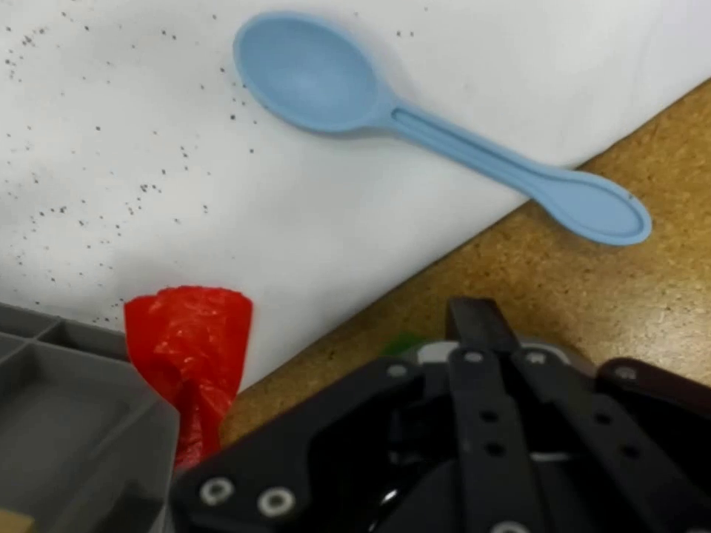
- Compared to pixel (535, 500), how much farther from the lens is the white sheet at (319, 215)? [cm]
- By about 11.8 centimetres.
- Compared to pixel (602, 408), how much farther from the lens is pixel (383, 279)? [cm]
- By about 9.8 centimetres.
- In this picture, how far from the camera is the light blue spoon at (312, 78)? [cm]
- 17.3 centimetres from the camera.
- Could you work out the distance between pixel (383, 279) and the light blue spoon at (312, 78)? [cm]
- Somewhere around 7.3 centimetres.
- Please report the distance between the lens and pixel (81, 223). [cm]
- Around 20.3 centimetres.
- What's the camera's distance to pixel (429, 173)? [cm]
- Maybe 18.3 centimetres.
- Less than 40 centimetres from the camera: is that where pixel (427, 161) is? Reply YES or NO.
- YES
